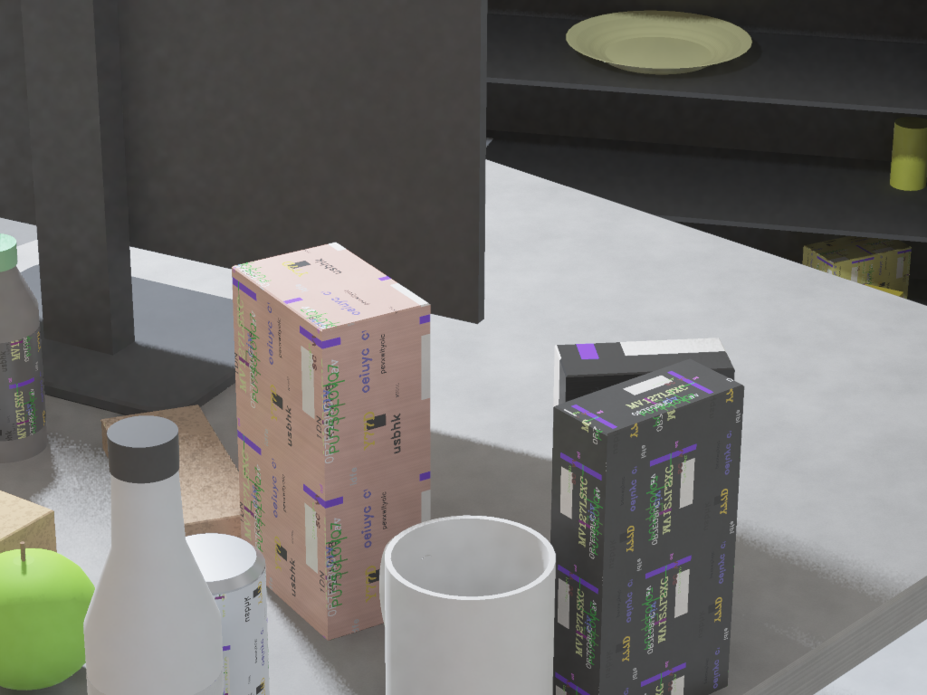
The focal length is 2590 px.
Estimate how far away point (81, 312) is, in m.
1.68
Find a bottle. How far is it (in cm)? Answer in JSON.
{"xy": [150, 578], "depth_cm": 110.2}
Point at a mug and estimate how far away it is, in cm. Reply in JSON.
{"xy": [468, 627], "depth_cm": 121.2}
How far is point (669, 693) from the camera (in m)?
1.31
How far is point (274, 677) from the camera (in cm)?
134.8
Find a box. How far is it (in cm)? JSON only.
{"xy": [646, 534], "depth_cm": 126.1}
